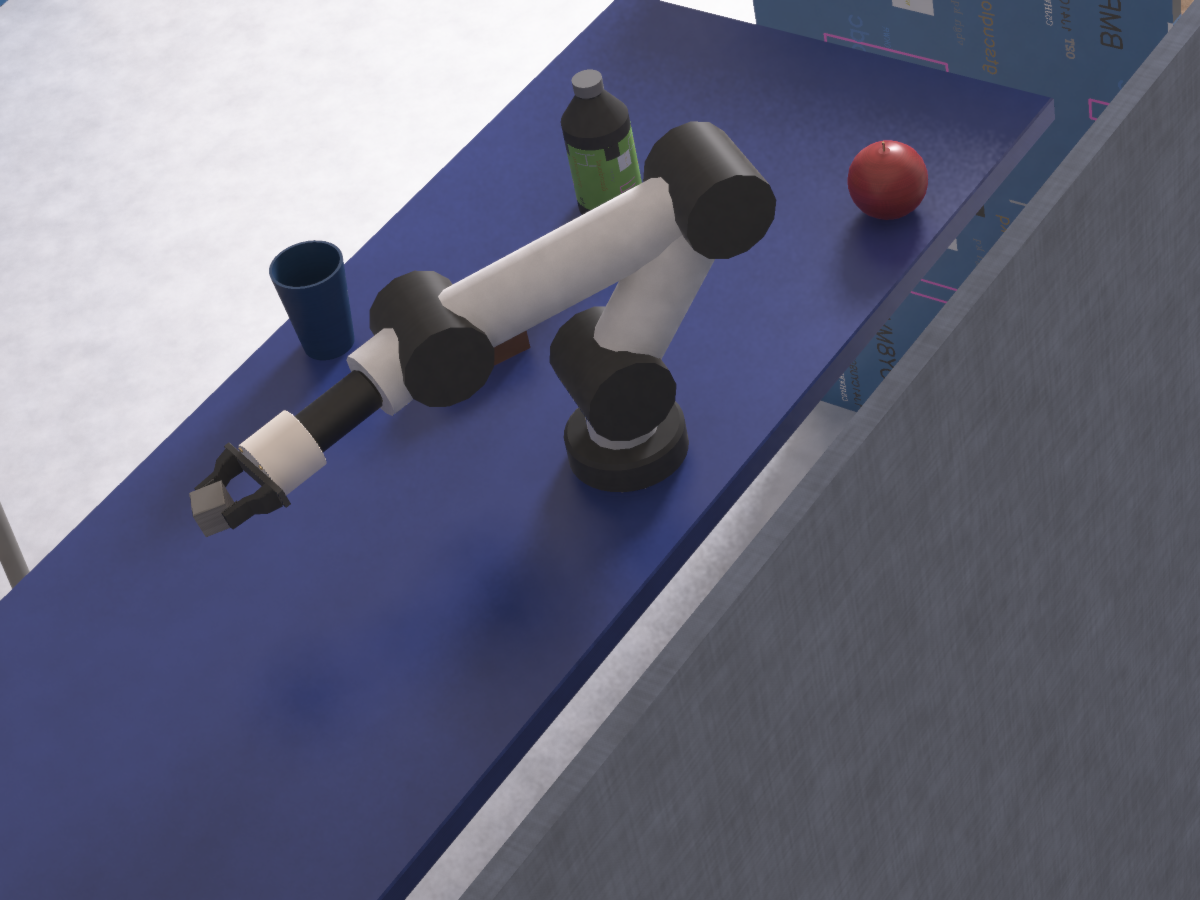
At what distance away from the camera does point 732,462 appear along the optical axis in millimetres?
2610

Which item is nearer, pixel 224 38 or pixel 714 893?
pixel 714 893

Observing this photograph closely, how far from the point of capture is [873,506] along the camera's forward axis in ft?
6.919

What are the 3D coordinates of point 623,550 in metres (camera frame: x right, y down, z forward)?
(0.021, 0.089, 2.550)

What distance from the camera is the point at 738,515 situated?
375.1 cm

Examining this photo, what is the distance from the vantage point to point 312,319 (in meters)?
2.767

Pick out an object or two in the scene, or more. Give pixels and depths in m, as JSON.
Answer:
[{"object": "cup", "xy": [315, 297], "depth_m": 2.746}, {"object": "block", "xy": [210, 507], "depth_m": 2.463}]

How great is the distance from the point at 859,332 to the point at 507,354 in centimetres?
33.8

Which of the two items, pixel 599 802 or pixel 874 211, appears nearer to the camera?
pixel 599 802

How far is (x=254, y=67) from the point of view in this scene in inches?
185.03

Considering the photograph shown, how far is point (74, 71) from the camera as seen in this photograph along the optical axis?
477.8cm

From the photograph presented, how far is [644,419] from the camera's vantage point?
8.402ft

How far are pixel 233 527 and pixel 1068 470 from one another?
0.711m

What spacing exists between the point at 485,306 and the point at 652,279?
0.147 meters

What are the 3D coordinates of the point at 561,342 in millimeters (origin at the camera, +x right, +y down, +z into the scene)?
(-34, -96, 2575)

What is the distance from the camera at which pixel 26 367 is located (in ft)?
13.844

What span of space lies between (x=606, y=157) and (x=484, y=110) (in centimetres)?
169.3

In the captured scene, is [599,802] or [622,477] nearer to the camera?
[599,802]
